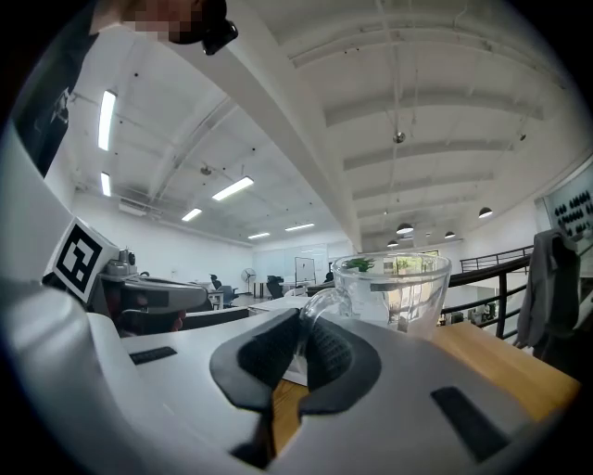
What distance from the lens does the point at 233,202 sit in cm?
490.1

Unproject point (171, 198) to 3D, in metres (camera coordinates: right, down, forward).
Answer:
(-4.563, -1.478, 3.876)

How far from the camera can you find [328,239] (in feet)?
20.485

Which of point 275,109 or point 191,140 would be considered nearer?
point 275,109

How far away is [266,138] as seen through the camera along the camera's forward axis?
2.580m

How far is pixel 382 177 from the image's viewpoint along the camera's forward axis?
12.214 feet

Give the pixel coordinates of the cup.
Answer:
(394, 288)

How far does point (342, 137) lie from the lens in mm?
2611

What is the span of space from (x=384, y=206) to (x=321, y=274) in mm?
3869

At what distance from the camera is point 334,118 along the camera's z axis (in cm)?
209.5

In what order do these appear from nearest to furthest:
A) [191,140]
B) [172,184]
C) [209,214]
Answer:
[191,140] → [172,184] → [209,214]

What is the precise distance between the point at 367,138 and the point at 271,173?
2.589 m

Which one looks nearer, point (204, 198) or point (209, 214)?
point (204, 198)

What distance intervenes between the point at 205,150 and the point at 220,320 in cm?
370.3

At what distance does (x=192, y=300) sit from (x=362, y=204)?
5675 millimetres

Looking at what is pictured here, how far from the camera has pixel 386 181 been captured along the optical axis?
3849 millimetres

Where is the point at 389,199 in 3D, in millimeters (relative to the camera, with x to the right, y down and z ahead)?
(3286, -1453, 4552)

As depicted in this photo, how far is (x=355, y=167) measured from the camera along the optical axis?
10.852 ft
